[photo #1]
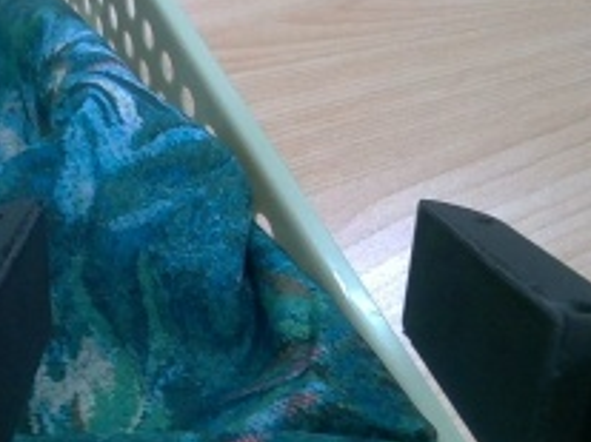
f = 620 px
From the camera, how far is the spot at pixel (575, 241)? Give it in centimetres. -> Close to 25.9 centimeters.
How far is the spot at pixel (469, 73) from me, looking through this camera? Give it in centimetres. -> 30.3 centimeters.
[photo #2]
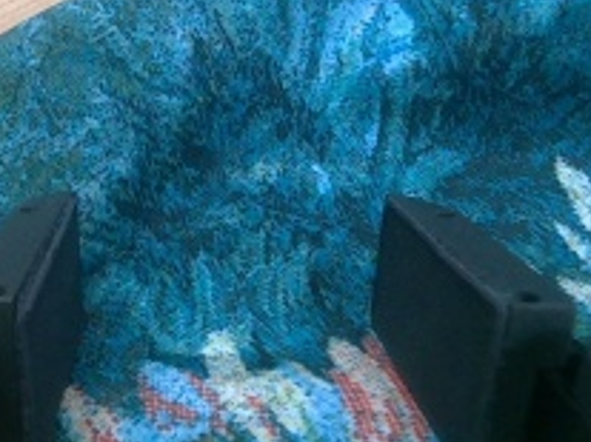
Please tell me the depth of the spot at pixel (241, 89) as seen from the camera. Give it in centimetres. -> That's 10.6 centimeters.
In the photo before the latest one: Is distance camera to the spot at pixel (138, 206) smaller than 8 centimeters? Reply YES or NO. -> NO
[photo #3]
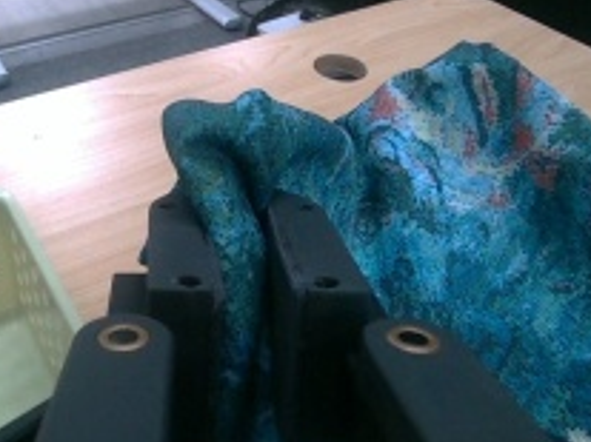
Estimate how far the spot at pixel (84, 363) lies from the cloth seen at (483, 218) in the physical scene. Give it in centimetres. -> Roughly 13.3 centimeters in a straight line.
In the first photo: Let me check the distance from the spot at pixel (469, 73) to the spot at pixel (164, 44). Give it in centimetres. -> It's about 17.7 centimeters.
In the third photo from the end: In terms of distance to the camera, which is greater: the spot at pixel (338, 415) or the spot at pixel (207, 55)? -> The spot at pixel (207, 55) is deeper.
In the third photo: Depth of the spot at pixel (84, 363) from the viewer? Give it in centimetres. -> The camera is 6.4 centimeters from the spot at pixel (84, 363).
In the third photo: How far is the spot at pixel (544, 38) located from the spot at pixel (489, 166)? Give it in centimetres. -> The distance is about 55.9 centimeters.
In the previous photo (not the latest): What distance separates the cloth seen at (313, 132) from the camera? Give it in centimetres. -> Roughly 11.3 centimeters from the viewpoint.
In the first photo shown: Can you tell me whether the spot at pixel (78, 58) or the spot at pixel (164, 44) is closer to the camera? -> Should be the spot at pixel (78, 58).
